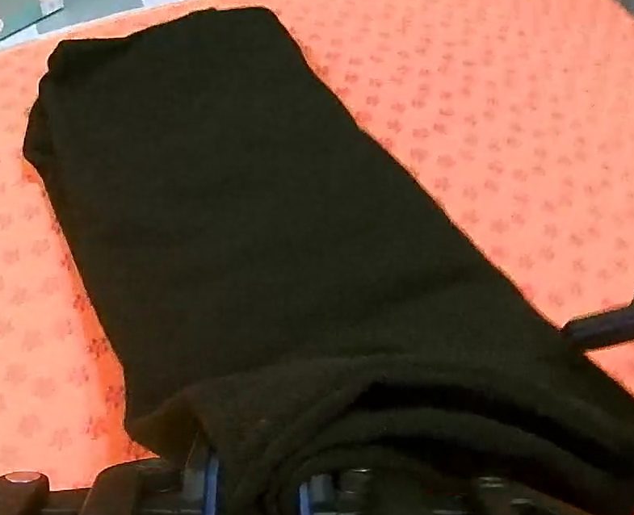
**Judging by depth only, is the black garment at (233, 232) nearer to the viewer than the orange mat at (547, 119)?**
yes

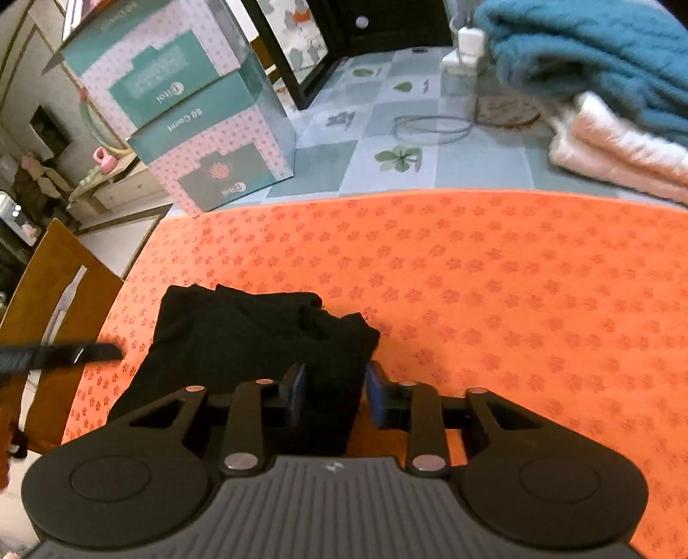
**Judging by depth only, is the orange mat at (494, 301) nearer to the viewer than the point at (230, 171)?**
yes

